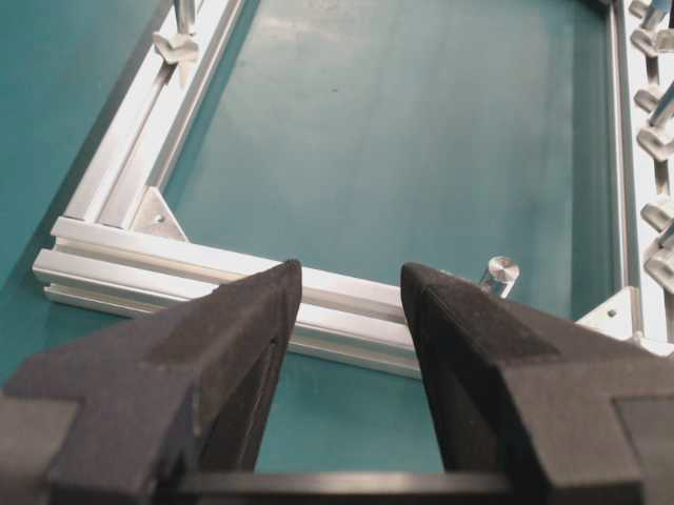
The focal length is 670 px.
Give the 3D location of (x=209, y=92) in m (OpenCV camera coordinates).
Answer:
(-0.071, -0.093, 0.401)

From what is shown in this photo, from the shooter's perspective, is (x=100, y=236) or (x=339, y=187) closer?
(x=100, y=236)

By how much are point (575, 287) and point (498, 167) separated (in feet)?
0.27

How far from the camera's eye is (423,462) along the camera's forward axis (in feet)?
0.97

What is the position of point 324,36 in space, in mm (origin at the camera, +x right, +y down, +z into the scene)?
(-1, -137, 435)

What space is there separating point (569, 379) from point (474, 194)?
30.8 centimetres

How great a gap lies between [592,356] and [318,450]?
23.1 cm

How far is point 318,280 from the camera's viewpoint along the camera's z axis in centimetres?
30.9

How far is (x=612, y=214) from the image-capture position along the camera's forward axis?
369mm

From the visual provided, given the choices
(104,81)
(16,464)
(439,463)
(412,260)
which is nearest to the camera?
(16,464)

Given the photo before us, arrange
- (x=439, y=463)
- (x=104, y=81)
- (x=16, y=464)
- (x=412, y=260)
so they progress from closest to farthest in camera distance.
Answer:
(x=16, y=464)
(x=439, y=463)
(x=412, y=260)
(x=104, y=81)

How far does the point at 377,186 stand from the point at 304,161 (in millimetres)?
44

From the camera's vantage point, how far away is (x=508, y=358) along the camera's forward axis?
0.268ft

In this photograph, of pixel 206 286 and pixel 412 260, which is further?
pixel 412 260

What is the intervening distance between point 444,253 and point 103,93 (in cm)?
22.0

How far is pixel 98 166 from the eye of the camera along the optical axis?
0.34m

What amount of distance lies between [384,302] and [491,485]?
0.23 metres

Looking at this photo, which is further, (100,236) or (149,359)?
(100,236)

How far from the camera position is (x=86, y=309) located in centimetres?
32.1

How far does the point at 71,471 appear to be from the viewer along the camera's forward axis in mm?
63

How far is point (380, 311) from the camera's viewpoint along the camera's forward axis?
30.6 cm

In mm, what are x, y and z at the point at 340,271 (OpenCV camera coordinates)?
(7, 13, 342)

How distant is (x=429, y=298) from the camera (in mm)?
124
